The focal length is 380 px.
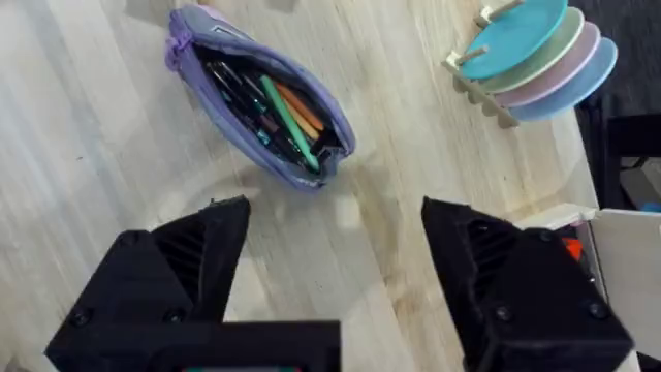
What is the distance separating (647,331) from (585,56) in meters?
0.33

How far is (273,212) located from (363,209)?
106 millimetres

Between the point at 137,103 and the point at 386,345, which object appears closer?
the point at 137,103

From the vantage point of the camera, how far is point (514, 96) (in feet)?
1.28

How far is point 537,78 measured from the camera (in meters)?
0.37

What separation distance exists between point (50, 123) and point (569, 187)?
61.7 cm

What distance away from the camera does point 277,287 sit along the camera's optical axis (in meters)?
0.44

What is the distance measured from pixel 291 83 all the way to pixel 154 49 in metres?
0.16

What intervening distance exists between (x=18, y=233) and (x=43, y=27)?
210 mm

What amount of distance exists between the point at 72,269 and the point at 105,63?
219mm

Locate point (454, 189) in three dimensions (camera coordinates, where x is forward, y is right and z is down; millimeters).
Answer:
(472, 150, 12)

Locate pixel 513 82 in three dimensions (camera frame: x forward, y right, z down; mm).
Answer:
(375, 178, -98)

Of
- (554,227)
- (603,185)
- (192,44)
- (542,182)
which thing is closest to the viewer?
(192,44)

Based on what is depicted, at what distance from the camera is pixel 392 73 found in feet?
1.46

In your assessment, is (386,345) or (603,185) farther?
(603,185)

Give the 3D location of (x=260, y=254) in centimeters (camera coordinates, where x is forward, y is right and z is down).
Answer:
(43.4, -8.5, 8.5)

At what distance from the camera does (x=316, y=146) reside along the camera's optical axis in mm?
410

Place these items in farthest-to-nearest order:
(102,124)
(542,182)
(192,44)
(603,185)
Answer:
1. (603,185)
2. (542,182)
3. (102,124)
4. (192,44)

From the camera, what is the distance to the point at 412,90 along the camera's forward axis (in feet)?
1.48

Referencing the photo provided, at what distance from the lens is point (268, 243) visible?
43.5cm

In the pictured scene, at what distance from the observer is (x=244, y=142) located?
1.111 ft

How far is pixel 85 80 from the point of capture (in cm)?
38.7

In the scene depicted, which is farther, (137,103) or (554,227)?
(554,227)
